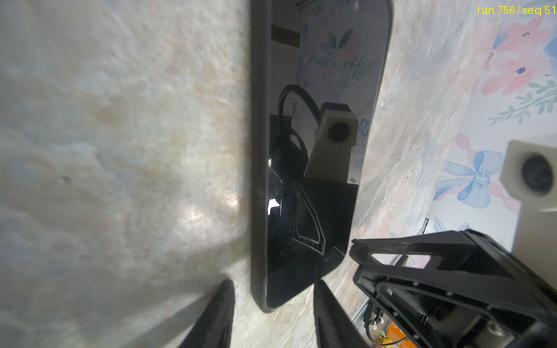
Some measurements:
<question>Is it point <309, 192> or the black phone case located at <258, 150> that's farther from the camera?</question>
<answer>My answer is point <309, 192>.</answer>
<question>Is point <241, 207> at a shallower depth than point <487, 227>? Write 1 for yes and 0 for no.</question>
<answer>1</answer>
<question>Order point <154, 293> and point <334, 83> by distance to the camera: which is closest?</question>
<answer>Point <154, 293> is in front.</answer>
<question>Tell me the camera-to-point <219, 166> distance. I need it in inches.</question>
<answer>Point <219, 166> sits about 2.9 in away.</answer>
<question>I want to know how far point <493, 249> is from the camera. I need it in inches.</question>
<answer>About 5.3 in.</answer>
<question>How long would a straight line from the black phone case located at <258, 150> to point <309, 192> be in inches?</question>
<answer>They're about 1.7 in apart.</answer>
